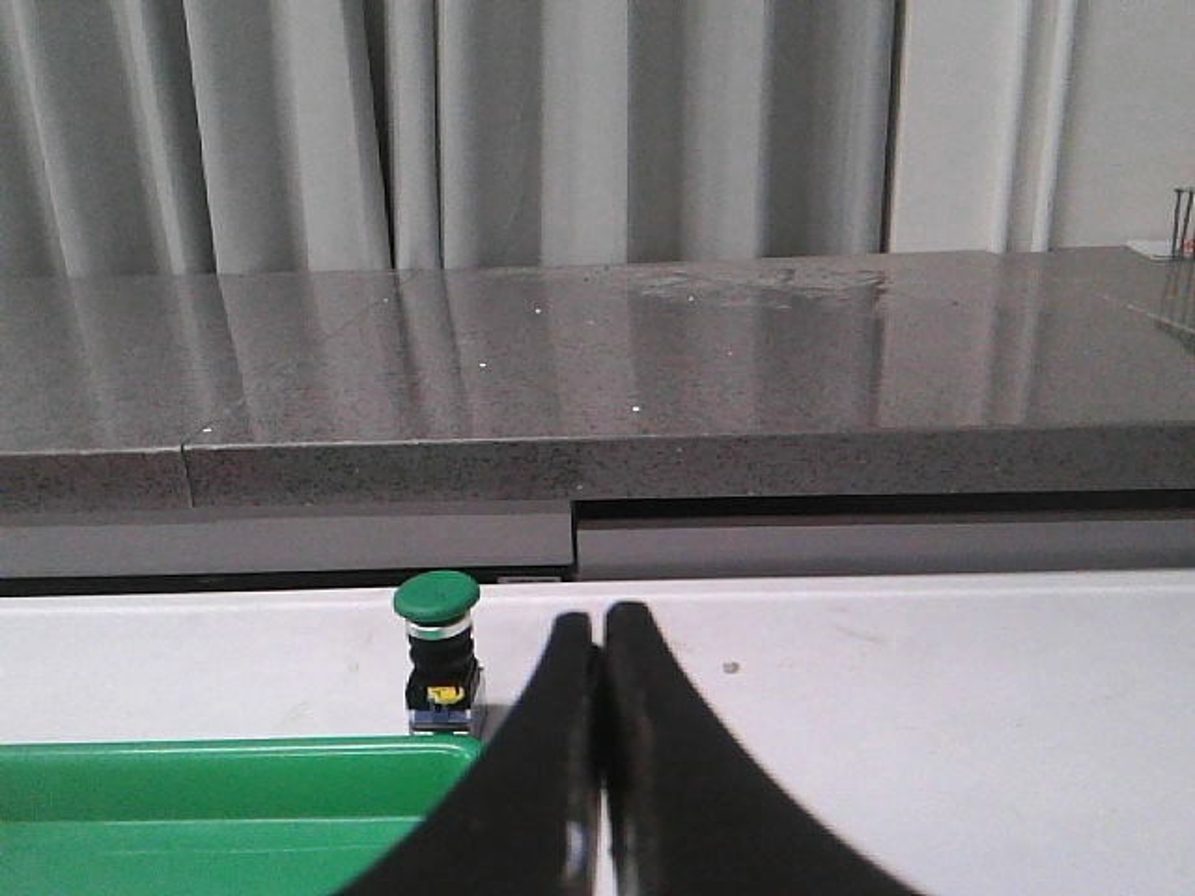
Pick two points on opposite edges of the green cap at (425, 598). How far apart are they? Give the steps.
True size ≈ 3.7 cm
Edges: (394, 606), (478, 587)
Size in pixels = √((478 - 394)² + (606 - 587)²) = 86 px
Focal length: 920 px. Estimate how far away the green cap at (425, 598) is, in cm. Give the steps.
Depth = focal length · true size / size in pixels = 920 · 3.7 / 86 = 39.6 cm
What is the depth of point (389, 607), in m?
0.556
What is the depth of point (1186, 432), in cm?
51.7
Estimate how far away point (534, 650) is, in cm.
50.7
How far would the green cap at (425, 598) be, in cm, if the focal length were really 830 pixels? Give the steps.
Depth = focal length · true size / size in pixels = 830 · 3.7 / 86 = 35.7 cm
